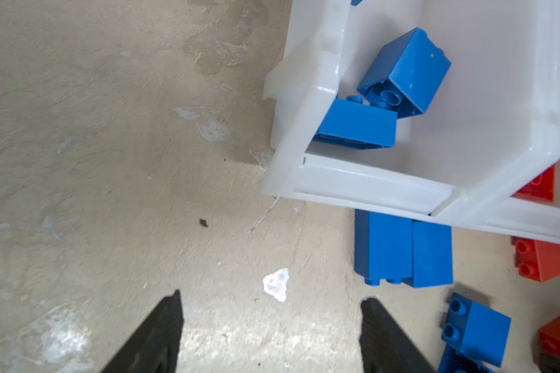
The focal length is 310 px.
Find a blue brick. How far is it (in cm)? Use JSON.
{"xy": [478, 327], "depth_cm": 20.7}
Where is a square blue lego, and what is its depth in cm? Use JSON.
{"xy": [382, 232], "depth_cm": 19.1}
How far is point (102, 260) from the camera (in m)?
0.157
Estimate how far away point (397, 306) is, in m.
0.207
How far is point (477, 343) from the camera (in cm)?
20.5
